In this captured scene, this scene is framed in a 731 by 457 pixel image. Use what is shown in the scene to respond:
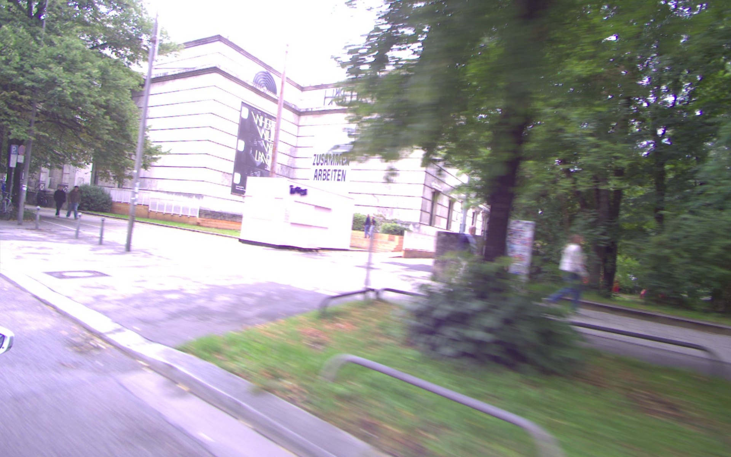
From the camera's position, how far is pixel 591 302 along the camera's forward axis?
9.42 m

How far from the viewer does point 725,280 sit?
32.0ft

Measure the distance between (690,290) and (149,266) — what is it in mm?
13742

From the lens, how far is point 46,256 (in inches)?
343

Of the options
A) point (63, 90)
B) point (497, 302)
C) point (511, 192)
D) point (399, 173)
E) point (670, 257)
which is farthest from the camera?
point (63, 90)

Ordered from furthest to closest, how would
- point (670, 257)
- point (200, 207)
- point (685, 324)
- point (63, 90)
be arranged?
point (200, 207)
point (63, 90)
point (670, 257)
point (685, 324)

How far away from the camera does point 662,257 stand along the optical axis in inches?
404

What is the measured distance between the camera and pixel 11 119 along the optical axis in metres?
13.7

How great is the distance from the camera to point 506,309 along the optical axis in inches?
159

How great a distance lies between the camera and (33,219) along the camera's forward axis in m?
17.3

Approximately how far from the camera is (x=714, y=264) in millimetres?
10068

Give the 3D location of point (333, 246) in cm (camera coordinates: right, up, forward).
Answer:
(-187, -42, 2082)

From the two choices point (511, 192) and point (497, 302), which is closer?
point (497, 302)

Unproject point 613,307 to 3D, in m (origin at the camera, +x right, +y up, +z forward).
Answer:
(6.01, -1.62, 9.17)

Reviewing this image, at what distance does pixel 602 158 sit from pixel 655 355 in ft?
11.0

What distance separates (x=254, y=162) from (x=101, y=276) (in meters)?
29.7

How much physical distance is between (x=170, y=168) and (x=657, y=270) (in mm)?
35092

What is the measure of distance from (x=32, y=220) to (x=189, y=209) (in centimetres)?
1146

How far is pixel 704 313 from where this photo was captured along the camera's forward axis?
9.46 meters

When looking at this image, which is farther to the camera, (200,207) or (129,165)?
(200,207)

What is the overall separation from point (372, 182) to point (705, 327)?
28482 mm

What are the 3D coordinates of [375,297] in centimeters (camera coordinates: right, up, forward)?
(17, -107, 712)

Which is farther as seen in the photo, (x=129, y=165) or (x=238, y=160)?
(x=238, y=160)
